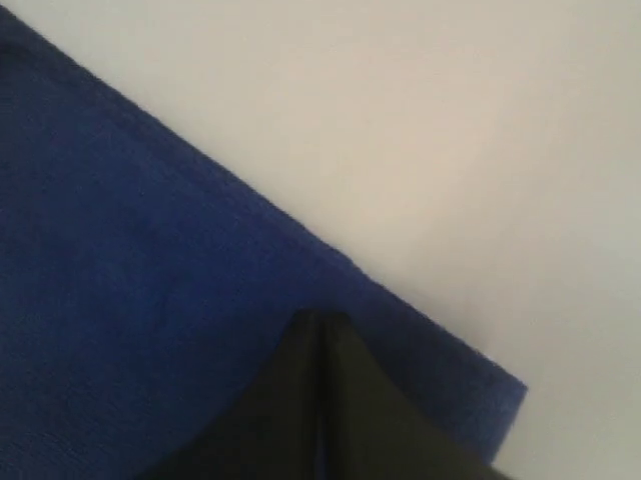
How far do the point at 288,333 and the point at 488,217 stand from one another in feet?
0.226

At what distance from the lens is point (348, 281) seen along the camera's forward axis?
0.123 meters

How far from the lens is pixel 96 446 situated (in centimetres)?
11.5

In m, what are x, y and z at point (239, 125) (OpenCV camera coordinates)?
(-0.021, -0.025, 0.132)

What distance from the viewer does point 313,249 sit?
0.124 meters

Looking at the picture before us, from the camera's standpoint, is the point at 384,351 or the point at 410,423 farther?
the point at 384,351

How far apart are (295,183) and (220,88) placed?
0.106 ft

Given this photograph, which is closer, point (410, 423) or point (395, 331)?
point (410, 423)

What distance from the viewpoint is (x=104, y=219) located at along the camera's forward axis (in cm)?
11.9

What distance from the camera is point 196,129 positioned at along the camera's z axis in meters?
0.130

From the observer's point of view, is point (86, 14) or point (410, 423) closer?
point (410, 423)

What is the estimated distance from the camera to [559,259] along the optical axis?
140 millimetres

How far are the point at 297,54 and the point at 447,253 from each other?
6.8 cm

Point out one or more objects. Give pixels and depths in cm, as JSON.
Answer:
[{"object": "towel", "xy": [130, 299], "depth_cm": 11.8}]

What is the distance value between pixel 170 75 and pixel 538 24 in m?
0.106

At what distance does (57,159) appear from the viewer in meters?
0.119

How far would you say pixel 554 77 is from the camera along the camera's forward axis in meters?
0.145

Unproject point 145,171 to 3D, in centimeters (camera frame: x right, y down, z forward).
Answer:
(-4.2, -1.2, 12.1)
